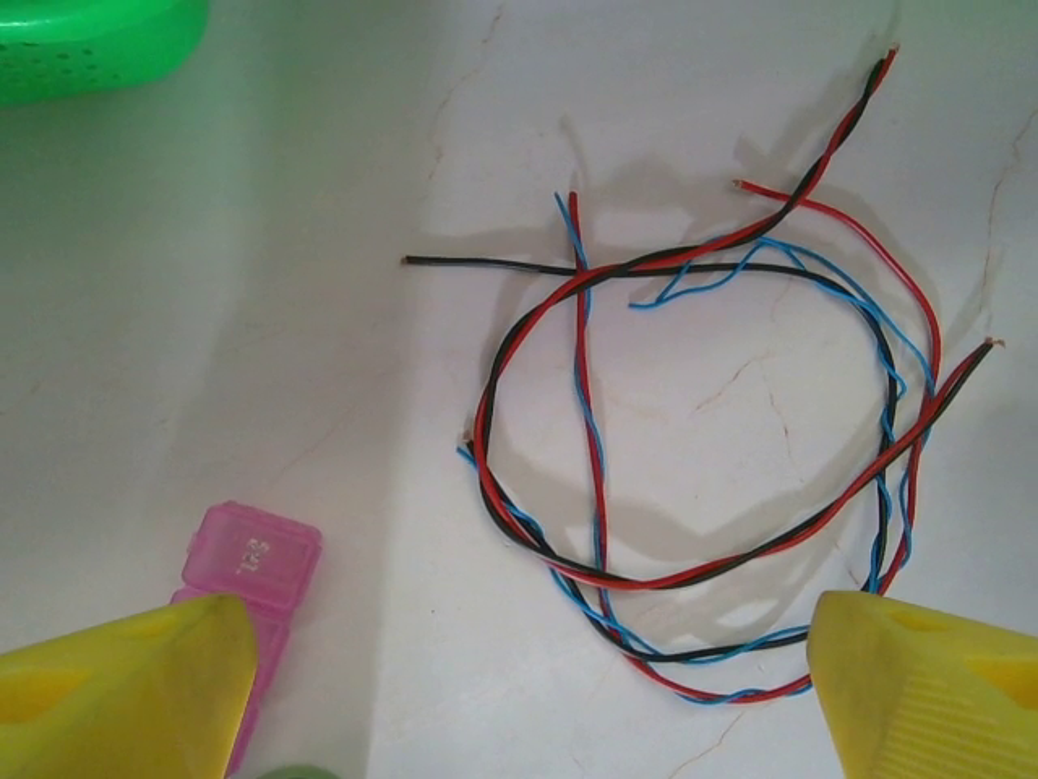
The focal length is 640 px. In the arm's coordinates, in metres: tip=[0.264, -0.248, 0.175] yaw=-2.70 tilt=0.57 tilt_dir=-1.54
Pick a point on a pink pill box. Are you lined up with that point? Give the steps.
Pink pill box: pixel (257, 555)
Spot straight below the gripper: (431, 507)
Error right in the image ≈ -0.060 m
Error up in the image ≈ -0.012 m
Image right, in the arm's axes = (cos(yaw), sin(yaw)) = (cos(-2.70), sin(-2.70)) = (-0.904, -0.427)
Image up, in the arm's axes = (-sin(yaw), cos(yaw)) = (0.427, -0.904)
Move = error right × image right + error up × image up = -0.060 × (-0.904, -0.427) + (-0.012) × (0.427, -0.904) = (0.049, 0.036) m
Target = tip + move = (0.264, -0.248) + (0.049, 0.036) = (0.313, -0.212) m
Length of the move = √(0.049² + 0.036²) = 0.061 m
Lined up (within 0.02 m)? 0.061 ≥ 0.02, so no
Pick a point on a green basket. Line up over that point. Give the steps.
Green basket: pixel (77, 31)
Spot straight below the gripper: (431, 507)
Error right in the image ≈ -0.088 m
Error up in the image ≈ 0.121 m
Image right, in the arm's axes = (cos(yaw), sin(yaw)) = (cos(-2.70), sin(-2.70)) = (-0.904, -0.427)
Image up, in the arm's axes = (-sin(yaw), cos(yaw)) = (0.427, -0.904)
Move = error right × image right + error up × image up = -0.088 × (-0.904, -0.427) + 0.121 × (0.427, -0.904) = (0.131, -0.072) m
Target = tip + move = (0.264, -0.248) + (0.131, -0.072) = (0.395, -0.320) m
Length of the move = √(0.131² + (-0.072)²) = 0.149 m
Lined up already (within 0.02 m)? 0.149 ≥ 0.02, so no
